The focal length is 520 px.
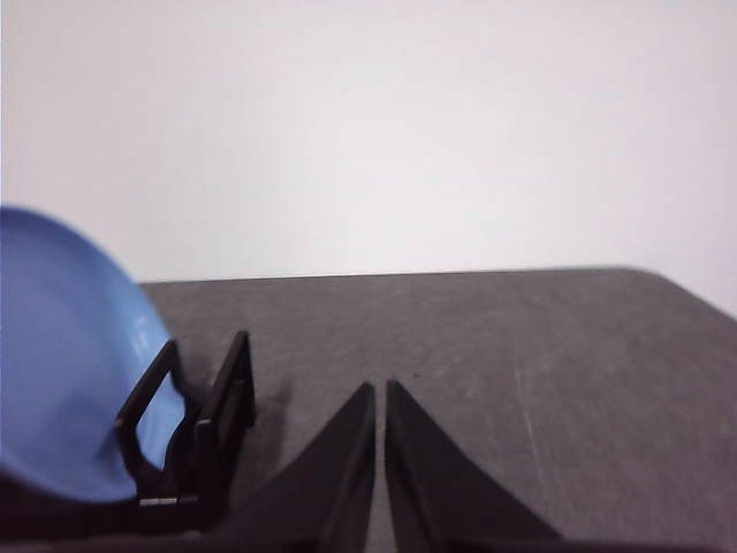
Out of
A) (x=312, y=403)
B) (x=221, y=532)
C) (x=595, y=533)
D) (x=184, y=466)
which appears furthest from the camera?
(x=312, y=403)

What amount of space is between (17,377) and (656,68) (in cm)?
74.6

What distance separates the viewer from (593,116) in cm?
68.9

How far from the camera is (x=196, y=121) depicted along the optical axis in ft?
2.163

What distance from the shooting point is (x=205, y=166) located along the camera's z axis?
0.682 m

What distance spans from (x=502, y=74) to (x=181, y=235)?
47.6 centimetres

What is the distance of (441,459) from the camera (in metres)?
0.085

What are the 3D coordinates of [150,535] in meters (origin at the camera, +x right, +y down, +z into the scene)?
(-0.136, 0.156, 0.313)

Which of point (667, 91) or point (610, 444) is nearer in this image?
point (610, 444)

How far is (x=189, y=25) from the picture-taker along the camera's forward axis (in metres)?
0.617

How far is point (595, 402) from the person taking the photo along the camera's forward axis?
43.2cm

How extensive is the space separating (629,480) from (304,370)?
0.280m

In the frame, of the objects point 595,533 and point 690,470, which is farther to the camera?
point 690,470

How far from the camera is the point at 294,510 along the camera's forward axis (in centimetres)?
7.2

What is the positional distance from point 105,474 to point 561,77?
25.59 inches

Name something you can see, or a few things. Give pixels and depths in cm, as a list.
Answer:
- blue plate (69, 357): 34.6 cm

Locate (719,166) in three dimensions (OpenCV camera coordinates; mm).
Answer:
(470, -149, 718)

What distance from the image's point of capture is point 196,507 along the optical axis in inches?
12.26
